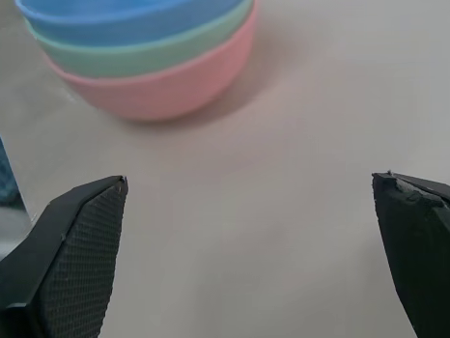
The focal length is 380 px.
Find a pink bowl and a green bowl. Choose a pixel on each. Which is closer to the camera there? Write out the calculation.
Pink bowl: pixel (166, 88), depth ≈ 21.7 cm
Green bowl: pixel (145, 48), depth ≈ 19.5 cm
Comparison: 19.5 < 21.7
Answer: green bowl
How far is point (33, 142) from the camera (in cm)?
27.5
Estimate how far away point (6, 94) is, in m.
0.322
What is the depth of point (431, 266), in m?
0.072
